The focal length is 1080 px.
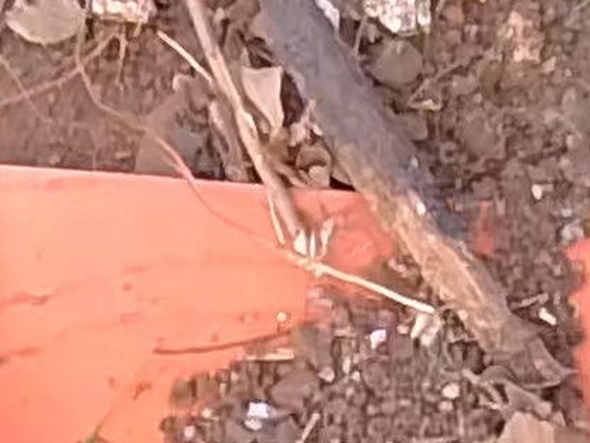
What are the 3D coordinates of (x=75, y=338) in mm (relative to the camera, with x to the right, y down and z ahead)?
(-120, 64, 595)

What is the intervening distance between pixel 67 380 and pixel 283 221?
14.7 centimetres

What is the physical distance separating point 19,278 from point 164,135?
11.0 cm

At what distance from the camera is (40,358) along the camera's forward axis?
1.942ft

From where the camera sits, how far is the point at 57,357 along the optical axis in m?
0.59

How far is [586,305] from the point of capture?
0.61m

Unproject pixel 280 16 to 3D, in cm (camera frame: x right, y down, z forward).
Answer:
(-0.7, -11.0, 57.8)

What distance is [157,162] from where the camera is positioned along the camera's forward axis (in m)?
0.60

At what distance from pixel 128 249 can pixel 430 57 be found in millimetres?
206

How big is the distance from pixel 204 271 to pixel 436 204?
0.13 metres

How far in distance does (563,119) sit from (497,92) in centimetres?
4.2

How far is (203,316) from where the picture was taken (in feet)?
1.98

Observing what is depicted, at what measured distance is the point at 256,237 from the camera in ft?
1.95

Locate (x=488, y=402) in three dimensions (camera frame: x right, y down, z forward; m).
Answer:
(0.106, 0.099, 0.585)

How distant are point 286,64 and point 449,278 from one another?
0.476ft

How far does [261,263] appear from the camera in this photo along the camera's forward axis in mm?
607

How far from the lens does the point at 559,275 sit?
61.2 centimetres

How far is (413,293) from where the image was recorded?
61.0 cm
